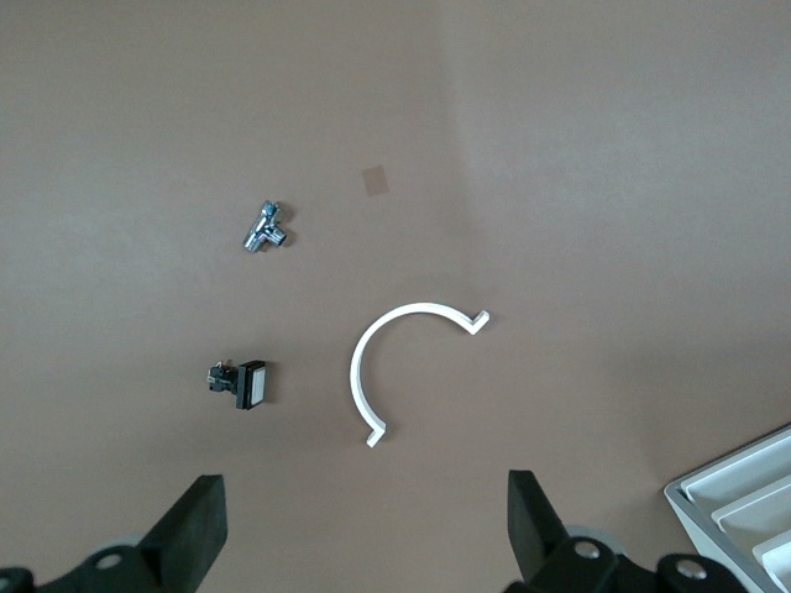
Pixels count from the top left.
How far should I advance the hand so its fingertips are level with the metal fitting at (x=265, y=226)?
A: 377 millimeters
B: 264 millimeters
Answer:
A
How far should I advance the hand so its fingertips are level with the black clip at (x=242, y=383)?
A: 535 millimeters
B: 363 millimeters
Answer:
B
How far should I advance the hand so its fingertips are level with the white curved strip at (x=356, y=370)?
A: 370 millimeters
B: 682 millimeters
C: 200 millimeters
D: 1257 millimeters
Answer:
A
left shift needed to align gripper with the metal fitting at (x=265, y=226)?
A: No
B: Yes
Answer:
B
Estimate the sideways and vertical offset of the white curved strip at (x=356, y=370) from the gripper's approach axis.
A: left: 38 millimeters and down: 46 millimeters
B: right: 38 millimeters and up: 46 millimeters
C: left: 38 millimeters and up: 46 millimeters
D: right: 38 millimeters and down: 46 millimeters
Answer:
A
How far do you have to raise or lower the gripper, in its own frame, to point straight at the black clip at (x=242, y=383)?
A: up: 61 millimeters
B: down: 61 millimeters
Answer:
B
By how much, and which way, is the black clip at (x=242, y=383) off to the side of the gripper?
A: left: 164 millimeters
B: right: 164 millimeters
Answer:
A
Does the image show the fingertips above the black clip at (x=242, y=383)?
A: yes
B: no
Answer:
B
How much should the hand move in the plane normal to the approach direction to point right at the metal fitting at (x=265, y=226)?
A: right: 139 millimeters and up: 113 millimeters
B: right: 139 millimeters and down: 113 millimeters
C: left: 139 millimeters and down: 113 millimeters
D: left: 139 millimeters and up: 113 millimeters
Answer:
D
